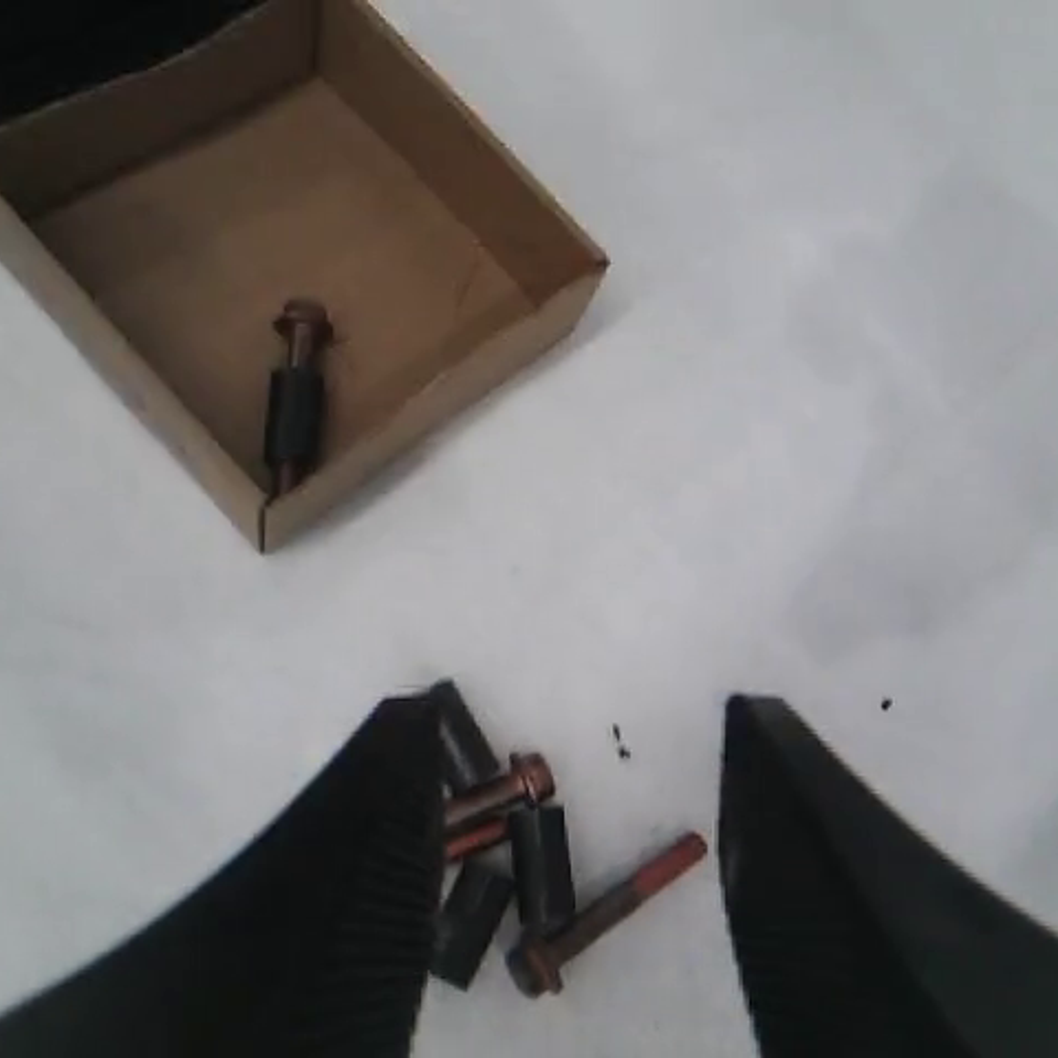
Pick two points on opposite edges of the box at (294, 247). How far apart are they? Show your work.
Real size: about 14.9 cm
Endpoints: (141, 74), (447, 421)
Size in pixels = sqrt((447 - 141)^2 + (421 - 74)^2) = 463 px
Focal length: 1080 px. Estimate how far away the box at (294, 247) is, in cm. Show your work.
Depth = focal length * real size / size in pixels = 1080 * 14.9 / 463 = 34.8 cm
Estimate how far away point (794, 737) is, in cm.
10.4
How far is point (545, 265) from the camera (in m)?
0.39
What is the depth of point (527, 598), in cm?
37.5
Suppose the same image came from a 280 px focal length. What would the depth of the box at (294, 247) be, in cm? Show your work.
Depth = focal length * real size / size in pixels = 280 * 14.9 / 463 = 9.0 cm
